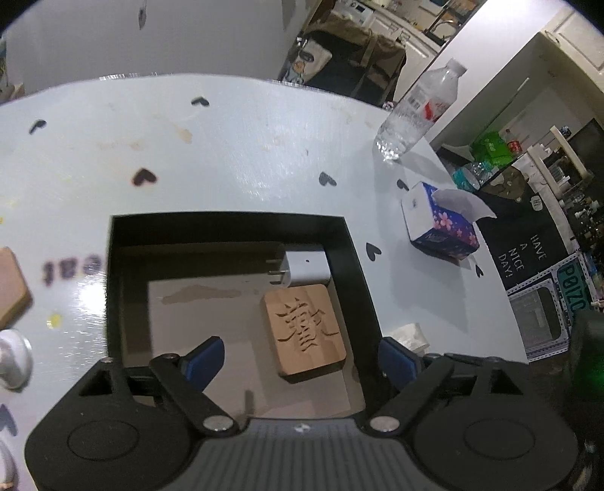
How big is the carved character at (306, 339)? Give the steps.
Real size ≈ 7.4 cm
Endpoints: (294, 286), (314, 368)
Size in pixels = sqrt((314 - 294)^2 + (368 - 286)^2) = 84 px
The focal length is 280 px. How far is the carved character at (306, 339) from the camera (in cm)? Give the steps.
Depth = focal length * real size / size in pixels = 280 * 7.4 / 84 = 24.7 cm
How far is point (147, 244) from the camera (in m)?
0.206
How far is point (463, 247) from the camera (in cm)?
37.7
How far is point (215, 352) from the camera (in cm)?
12.2
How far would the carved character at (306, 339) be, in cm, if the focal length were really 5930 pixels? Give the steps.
Depth = focal length * real size / size in pixels = 5930 * 7.4 / 84 = 522.4 cm
